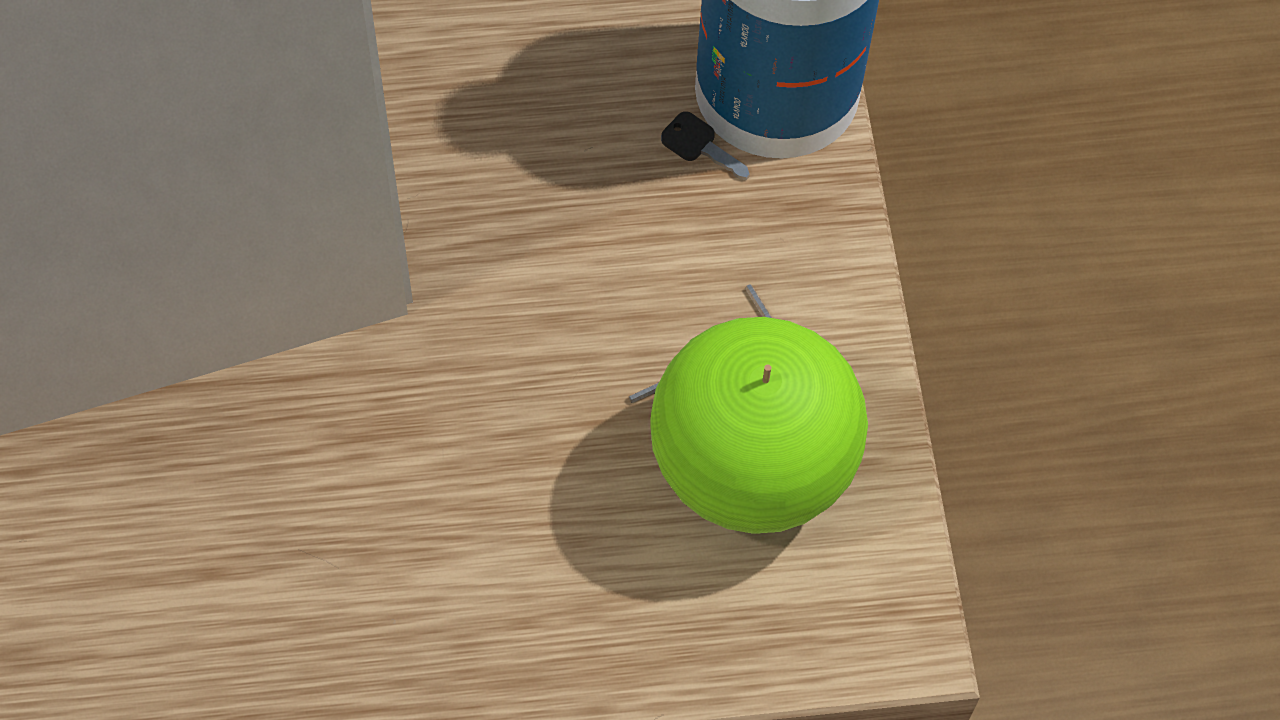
the key near (x=699, y=143) camera distance = 94.5cm
camera depth of point (x=181, y=362) = 88.1cm
nearer of point (x=390, y=81) and point (x=232, y=158) = point (x=232, y=158)
point (x=170, y=334) camera depth = 86.0cm
